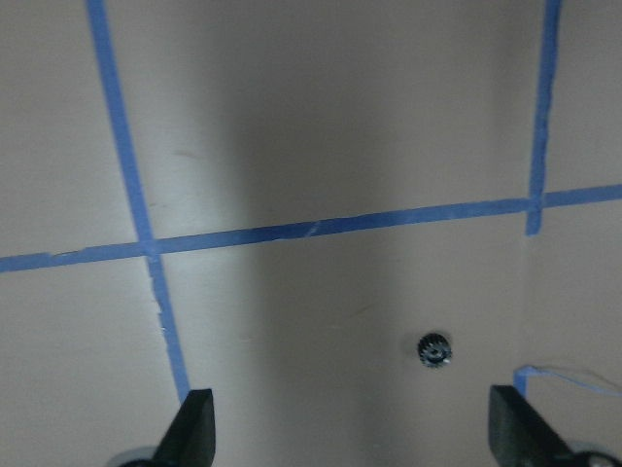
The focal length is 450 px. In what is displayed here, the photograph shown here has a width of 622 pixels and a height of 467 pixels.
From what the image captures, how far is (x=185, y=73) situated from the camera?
25.2 centimetres

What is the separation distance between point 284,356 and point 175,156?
153mm

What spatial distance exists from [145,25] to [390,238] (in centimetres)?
18.7

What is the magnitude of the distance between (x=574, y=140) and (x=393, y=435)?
24.0 centimetres

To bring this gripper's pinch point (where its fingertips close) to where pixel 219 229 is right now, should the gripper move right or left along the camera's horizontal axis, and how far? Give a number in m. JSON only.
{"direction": "left", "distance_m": 0.072}

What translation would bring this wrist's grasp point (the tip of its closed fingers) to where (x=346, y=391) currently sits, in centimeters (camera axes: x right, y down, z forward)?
(1.1, 5.6, 16.6)

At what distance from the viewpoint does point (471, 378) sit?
32.5 centimetres

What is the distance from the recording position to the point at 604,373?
32.6cm

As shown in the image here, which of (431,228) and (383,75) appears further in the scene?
(431,228)

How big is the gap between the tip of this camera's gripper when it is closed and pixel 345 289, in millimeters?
141

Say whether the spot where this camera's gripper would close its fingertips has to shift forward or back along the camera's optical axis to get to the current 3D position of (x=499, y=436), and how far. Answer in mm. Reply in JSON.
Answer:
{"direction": "back", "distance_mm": 23}

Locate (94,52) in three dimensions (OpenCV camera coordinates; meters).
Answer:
(-0.120, -0.101, 0.248)

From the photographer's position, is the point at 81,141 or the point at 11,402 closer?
the point at 81,141

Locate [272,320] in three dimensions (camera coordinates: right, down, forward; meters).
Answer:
(-0.028, 0.058, 0.305)

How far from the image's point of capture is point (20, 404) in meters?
0.32

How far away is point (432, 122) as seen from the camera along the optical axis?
0.26 m

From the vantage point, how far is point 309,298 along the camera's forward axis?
30.0cm

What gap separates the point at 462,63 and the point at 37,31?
23.4 cm

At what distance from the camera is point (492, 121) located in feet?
0.87

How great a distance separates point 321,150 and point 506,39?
0.12m

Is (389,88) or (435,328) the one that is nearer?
(389,88)

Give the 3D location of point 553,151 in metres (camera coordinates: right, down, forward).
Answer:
(0.145, -0.051, 0.272)

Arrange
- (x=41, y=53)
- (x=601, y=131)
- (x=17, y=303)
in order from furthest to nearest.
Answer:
(x=17, y=303) → (x=601, y=131) → (x=41, y=53)

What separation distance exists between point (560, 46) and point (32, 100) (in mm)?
299

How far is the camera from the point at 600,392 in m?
0.33

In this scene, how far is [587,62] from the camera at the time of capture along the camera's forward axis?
0.837 feet

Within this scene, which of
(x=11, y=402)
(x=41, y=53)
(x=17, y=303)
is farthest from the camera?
(x=11, y=402)
